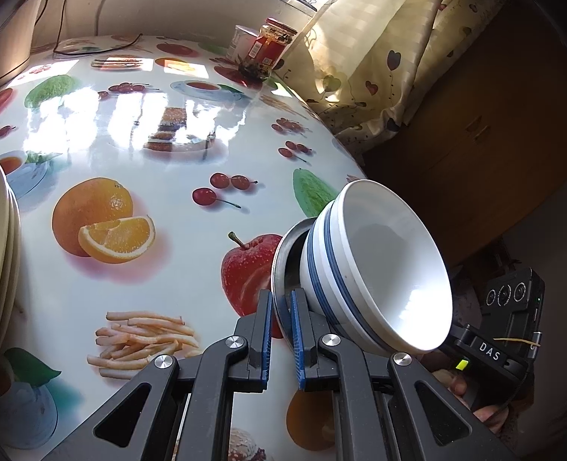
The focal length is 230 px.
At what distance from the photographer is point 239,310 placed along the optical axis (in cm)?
14.5

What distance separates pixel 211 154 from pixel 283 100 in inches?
10.27

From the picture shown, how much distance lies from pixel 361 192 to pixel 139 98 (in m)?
0.259

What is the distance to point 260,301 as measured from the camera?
106 millimetres

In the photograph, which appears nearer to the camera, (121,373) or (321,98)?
(121,373)

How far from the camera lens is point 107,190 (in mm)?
132

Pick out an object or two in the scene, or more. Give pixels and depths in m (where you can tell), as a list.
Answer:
- red label [271,46]: 0.327 m
- bench [138,270]: 0.121 m
- wooden cabinet [479,135]
- curtain [359,52]: 0.440 m

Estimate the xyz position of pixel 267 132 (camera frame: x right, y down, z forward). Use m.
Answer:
(-0.021, -0.131, 0.288)

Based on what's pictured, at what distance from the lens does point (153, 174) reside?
0.162m

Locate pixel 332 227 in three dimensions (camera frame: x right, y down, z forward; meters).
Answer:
(0.023, -0.001, 0.105)

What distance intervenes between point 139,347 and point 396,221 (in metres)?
0.188

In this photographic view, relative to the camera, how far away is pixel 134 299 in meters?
0.111

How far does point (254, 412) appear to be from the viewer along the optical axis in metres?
0.109

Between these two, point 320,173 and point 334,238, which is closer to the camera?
point 334,238

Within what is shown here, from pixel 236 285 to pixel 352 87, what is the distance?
654 mm

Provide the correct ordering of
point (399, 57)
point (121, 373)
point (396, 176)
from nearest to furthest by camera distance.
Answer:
point (121, 373), point (399, 57), point (396, 176)

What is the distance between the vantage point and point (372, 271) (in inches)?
6.32

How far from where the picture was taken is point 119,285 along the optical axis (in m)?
0.109
